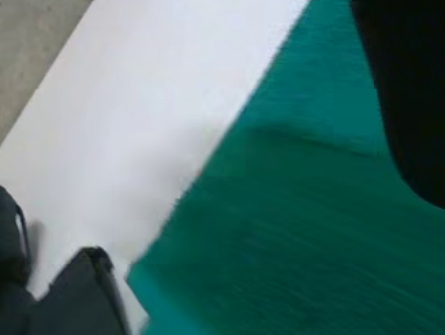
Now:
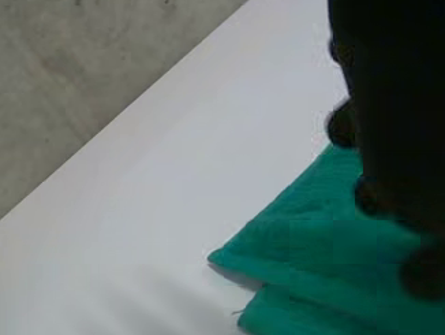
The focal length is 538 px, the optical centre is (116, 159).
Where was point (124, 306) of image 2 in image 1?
[190, 140]
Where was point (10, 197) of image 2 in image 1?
[28, 80]
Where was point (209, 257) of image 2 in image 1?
[280, 53]
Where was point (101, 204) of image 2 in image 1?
[129, 50]
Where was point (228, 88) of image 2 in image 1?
out of view
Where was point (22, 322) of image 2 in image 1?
[79, 193]
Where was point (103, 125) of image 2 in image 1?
out of view
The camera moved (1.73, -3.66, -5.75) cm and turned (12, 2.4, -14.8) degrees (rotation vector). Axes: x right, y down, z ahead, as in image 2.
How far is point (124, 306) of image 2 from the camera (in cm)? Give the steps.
Same point in image 1: (190, 140)
Lens distortion: small
Without the rotation = (190, 140) rotated by (-12, -2.4, 14.8) degrees = (156, 269)
Disparity in y = 269 - 306 = -37 px
Pixels from centre = 269 - 159 = 110 px
Depth = (focal length × move down - pixels from centre × move ahead) / disparity = (538 × (-3.66) - 110 × (-5.75)) / (-37) = (-1969.08 - (-632.5)) / (-37) = -1336.58 / (-37) = 36.1 cm
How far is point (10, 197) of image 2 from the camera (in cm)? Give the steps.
Same point in image 1: (28, 80)
Lens distortion: small
Without the rotation = (28, 80) rotated by (-12, -2.4, 14.8) degrees = (15, 169)
Disparity in y = 169 - 197 = -28 px
Pixels from centre = 169 - 159 = 10 px
Depth = (focal length × move down - pixels from centre × move ahead) / disparity = (538 × (-3.66) - 10 × (-5.75)) / (-28) = (-1969.08 - (-57.5)) / (-28) = -1911.58 / (-28) = 68.3 cm
